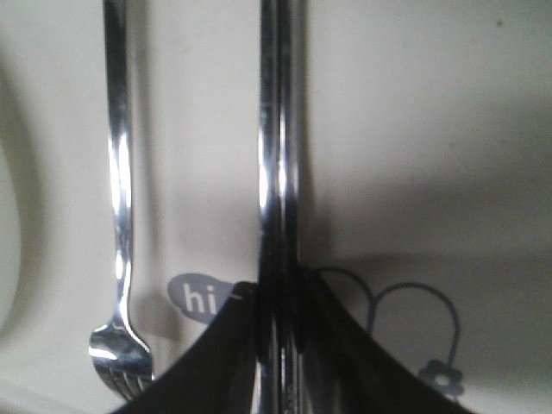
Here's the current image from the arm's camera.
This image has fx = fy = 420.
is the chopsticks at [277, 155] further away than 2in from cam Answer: yes
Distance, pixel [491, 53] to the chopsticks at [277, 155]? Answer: 2.1in
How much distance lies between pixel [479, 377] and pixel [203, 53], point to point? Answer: 4.5in
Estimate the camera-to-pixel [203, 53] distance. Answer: 4.5in
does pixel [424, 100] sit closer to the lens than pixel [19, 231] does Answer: yes
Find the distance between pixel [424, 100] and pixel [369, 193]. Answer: 1.0in
